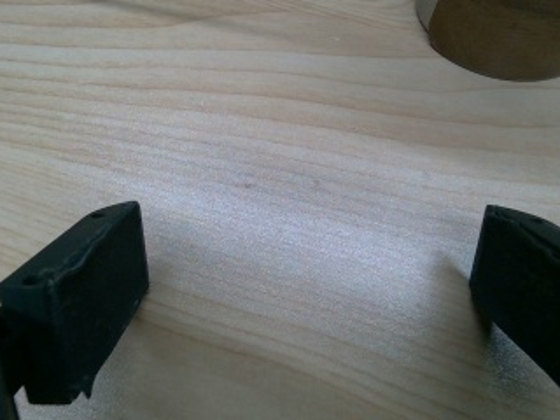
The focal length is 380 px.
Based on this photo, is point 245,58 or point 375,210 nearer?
point 375,210

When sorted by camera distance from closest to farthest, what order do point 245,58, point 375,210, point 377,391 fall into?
point 377,391, point 375,210, point 245,58

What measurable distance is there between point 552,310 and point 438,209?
0.05 m

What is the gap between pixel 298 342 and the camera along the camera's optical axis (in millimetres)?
93

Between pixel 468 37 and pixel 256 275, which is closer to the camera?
pixel 256 275

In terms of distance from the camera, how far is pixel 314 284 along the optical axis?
0.327 ft

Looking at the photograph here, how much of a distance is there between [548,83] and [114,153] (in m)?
0.15

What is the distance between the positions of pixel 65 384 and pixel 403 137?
0.11 meters

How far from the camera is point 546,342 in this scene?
0.217 feet

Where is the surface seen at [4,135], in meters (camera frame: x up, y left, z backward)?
(0.024, 0.088, -0.119)

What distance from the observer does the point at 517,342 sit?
0.245 feet

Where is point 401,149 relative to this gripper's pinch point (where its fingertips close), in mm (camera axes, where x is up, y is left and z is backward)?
(27, -30, -7)

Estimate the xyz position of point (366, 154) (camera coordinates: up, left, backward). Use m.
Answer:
(0.017, -0.027, -0.118)

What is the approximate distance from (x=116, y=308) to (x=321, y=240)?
2.14 inches

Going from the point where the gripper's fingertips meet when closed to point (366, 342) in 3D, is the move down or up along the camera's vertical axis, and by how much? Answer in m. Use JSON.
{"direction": "down", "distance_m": 0.024}

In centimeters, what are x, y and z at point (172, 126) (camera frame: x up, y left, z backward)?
(2.7, 3.5, -12.2)

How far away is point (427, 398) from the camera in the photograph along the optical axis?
8.8 cm

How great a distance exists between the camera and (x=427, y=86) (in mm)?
131

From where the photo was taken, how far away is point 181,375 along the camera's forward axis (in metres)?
0.09

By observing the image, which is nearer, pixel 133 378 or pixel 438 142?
pixel 133 378

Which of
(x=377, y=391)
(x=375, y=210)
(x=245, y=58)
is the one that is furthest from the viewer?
(x=245, y=58)

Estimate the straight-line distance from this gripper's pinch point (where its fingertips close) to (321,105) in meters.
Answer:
0.05

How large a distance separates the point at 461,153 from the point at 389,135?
2.3cm

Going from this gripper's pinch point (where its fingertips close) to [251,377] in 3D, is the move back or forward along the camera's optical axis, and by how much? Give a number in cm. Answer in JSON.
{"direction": "back", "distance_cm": 2.3}

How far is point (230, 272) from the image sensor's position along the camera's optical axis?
101mm

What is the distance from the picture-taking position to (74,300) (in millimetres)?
61

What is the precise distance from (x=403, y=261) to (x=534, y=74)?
84mm
